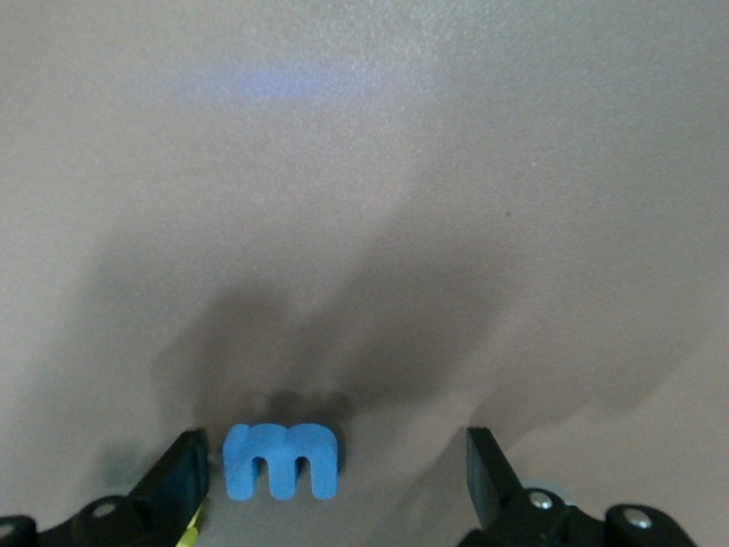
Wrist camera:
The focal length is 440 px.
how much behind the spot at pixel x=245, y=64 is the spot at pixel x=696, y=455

35 mm.

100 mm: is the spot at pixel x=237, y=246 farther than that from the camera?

Yes.

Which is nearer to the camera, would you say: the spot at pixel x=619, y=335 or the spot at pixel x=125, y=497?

The spot at pixel x=125, y=497.

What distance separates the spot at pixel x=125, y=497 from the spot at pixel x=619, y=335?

148 mm.

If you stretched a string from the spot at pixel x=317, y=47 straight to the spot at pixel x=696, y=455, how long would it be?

180 mm.

